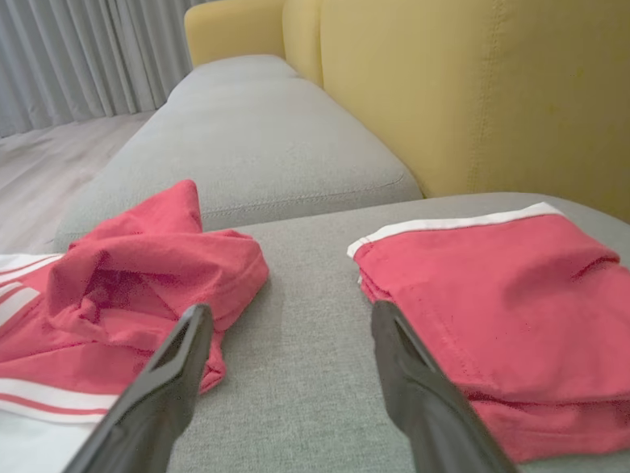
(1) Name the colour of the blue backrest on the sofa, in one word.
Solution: Yellow
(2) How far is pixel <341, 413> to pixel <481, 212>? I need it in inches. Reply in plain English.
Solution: Straight-line distance, pixel <341, 413> to pixel <481, 212>: 11.2 inches.
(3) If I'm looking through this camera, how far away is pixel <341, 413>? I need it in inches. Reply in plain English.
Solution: From the viewpoint of this photo, pixel <341, 413> is 7.4 inches away.
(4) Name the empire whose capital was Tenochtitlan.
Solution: The Aztec Empire
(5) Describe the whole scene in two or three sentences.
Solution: Two dark gripper fingers reach over a grey sofa seat with a yellow backrest. A rumpled red cloth with white stripes lies on the left, and a neater red cloth with a white edge lies on the right. Grey curtains and a pale floor are visible in the background.
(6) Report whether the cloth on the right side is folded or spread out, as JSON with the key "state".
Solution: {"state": "folded"}
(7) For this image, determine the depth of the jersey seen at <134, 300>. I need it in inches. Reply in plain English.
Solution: The z-distance from the camera to the jersey seen at <134, 300> is 8.8 inches.
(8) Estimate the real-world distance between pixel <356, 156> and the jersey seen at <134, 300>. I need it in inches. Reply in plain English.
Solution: Taking depth into account, pixel <356, 156> and the jersey seen at <134, 300> are 18.7 inches apart.
